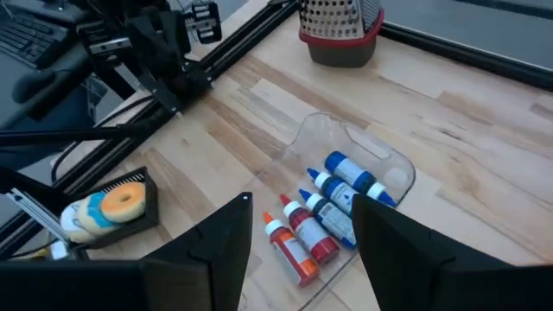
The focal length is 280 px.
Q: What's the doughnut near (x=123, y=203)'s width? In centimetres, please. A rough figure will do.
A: About 8 centimetres.
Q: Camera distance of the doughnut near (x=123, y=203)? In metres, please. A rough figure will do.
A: About 0.48 metres.
